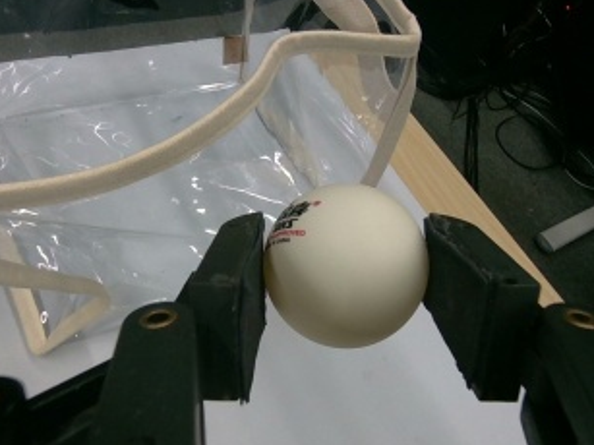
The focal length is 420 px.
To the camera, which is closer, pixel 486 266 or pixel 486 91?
pixel 486 266

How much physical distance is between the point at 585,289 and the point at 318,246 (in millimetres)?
1454

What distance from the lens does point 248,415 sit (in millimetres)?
276

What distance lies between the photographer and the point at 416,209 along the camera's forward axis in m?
0.404

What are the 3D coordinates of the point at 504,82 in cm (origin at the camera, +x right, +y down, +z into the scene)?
(83.3, -56.4, 165.5)

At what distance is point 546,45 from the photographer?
64.97 inches

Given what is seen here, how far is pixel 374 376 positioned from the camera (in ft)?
1.009

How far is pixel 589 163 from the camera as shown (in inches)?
60.60

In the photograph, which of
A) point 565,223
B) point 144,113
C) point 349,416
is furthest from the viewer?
point 565,223

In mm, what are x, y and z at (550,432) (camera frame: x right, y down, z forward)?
(38, 31, 61)

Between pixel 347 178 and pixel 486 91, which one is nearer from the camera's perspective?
pixel 347 178

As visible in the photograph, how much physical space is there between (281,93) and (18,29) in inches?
9.11

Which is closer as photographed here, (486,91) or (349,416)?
(349,416)

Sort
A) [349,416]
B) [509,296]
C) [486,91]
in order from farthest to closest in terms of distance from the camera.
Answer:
[486,91] → [349,416] → [509,296]

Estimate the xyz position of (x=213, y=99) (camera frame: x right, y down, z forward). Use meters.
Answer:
(-0.082, -0.121, 0.417)

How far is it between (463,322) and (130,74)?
414 millimetres

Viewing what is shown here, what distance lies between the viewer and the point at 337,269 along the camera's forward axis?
0.074m

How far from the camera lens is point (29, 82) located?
1.218ft

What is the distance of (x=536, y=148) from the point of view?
60.28 inches

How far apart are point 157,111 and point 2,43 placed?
0.423 ft

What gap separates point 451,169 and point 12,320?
43.0 centimetres

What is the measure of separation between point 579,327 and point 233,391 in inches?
2.20

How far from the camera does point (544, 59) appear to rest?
171.5 centimetres
